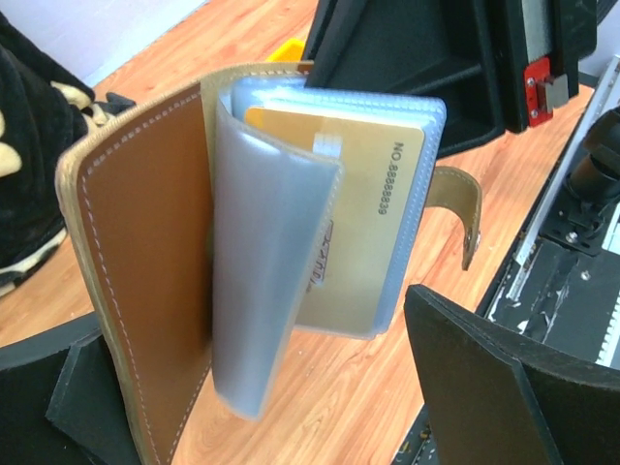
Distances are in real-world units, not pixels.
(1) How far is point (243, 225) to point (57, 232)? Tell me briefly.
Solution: Roughly 54.1 cm in a straight line.
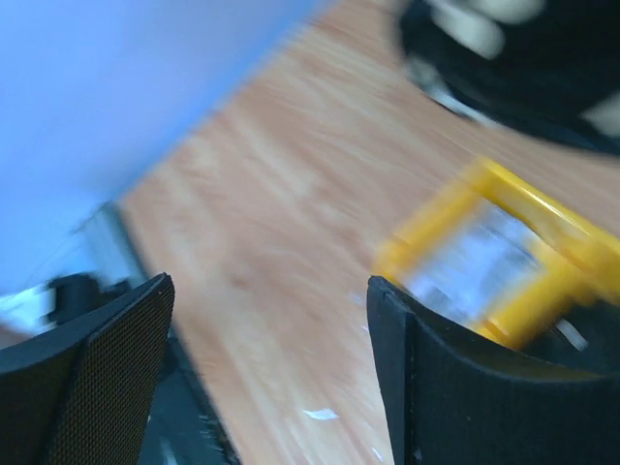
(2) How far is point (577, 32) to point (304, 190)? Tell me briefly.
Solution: Roughly 35.3 cm in a straight line.
